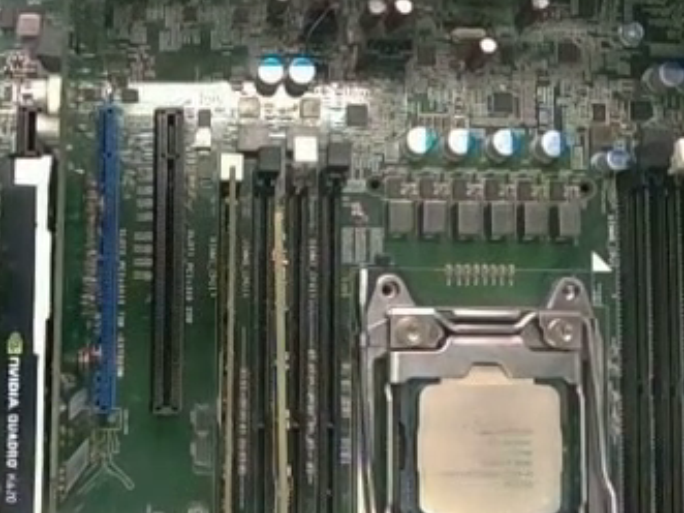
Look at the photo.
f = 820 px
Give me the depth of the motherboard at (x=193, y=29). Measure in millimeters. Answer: 249 mm from the camera.
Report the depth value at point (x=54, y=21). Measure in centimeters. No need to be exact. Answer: Its depth is about 24 cm.
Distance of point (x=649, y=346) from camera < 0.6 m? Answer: Yes.
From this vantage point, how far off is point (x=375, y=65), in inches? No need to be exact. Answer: 10 in from the camera.
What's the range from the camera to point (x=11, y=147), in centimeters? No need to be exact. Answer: 24 cm or so.
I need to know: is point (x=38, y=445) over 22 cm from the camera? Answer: No.
